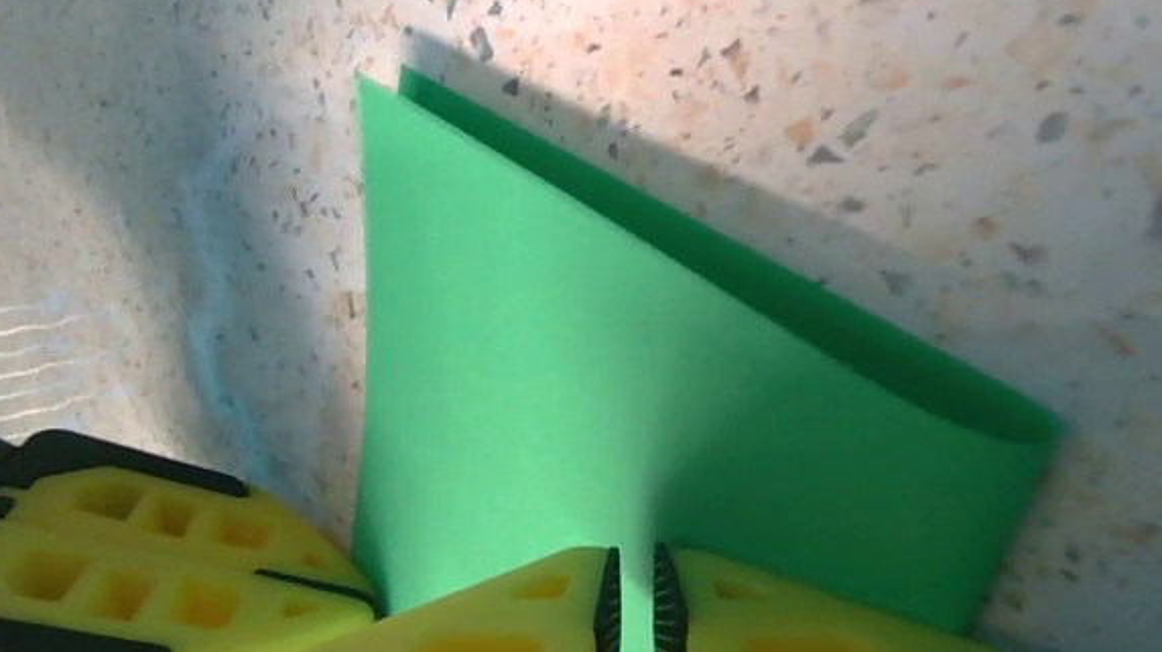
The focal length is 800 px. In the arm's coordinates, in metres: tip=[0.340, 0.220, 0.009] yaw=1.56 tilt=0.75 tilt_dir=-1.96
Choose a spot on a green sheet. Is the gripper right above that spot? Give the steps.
Green sheet: at (596, 372)
Spot straight below the gripper: (660, 572)
Offset right in the picture ≈ -0.009 m
Offset up in the picture ≈ 0.024 m
Picture right, in the arm's axes = (cos(yaw), sin(yaw)) = (cos(1.56), sin(1.56)) = (0.011, 1.000)
Picture up, in the arm's axes = (-sin(yaw), cos(yaw)) = (-1.000, 0.011)
Move = offset right * picture right + offset up * picture up = -0.009 * (0.011, 1.000) + 0.024 * (-1.000, 0.011) = (-0.024, -0.009) m
New position = tip + move = (0.340, 0.220) + (-0.024, -0.009) = (0.316, 0.211) m
Length of the move = sqrt((-0.024)^2 + (-0.009)^2) = 0.026 m
Lined up (within 0.02 m)? 0.026 >= 0.02, so no
